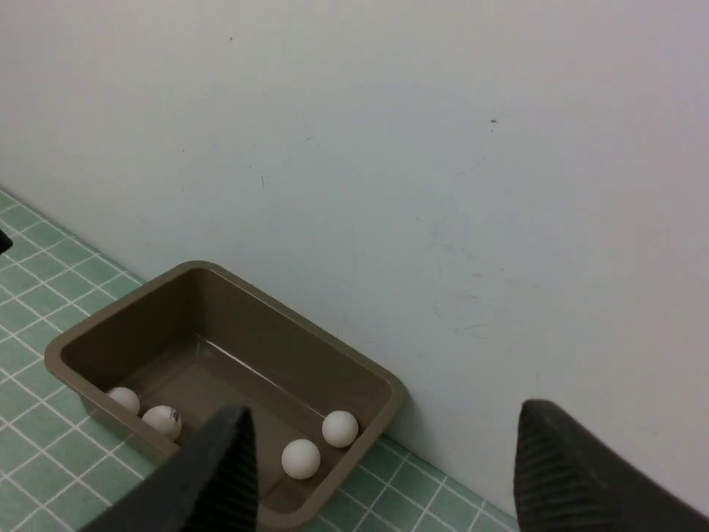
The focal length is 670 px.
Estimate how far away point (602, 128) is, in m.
0.495
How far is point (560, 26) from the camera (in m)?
0.475
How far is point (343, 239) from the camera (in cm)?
67.3
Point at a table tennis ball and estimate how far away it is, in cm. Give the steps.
Location: (300, 453)
Endpoints: (291, 441), (309, 476)
Apparent size = sqrt((309 - 291)**2 + (476 - 441)**2) = 39 px
Physical size ~ 3.9 cm
Distance = focal length * physical size / apparent size = 670 * 3.9 / 39 = 67.0 cm
